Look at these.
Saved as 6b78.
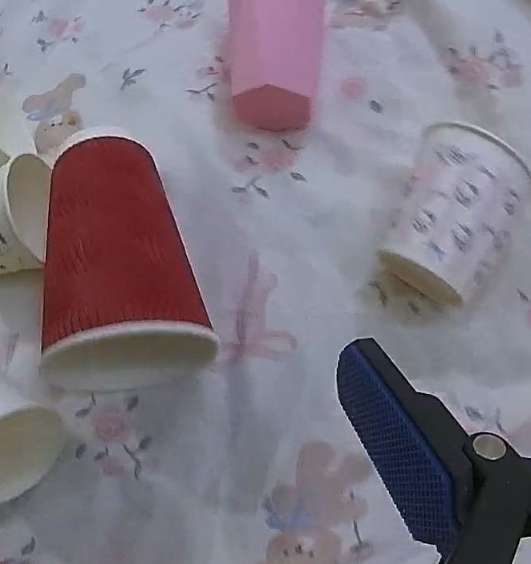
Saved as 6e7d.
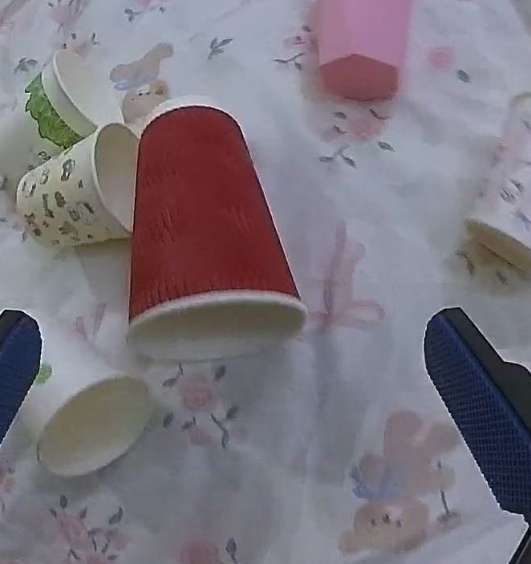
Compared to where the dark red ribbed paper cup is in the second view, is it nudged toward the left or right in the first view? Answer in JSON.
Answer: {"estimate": "left"}
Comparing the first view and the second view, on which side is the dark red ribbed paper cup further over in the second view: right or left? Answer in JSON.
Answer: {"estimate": "right"}
